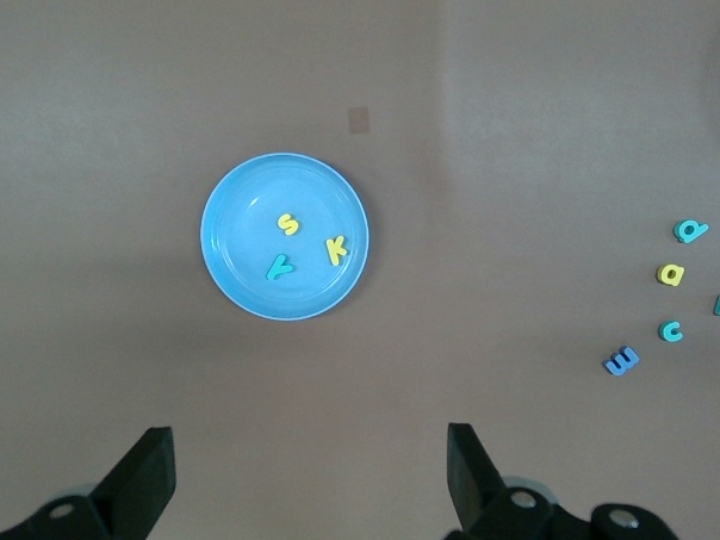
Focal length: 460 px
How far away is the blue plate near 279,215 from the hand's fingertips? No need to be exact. ~42 centimetres
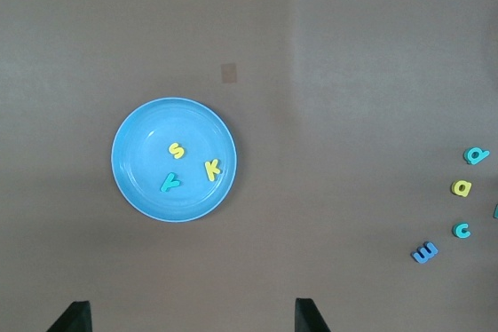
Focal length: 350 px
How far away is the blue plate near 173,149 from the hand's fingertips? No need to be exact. ~41 centimetres
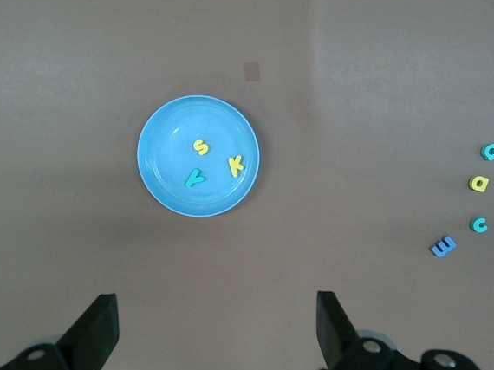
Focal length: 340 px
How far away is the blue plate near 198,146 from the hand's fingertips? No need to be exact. ~41 centimetres
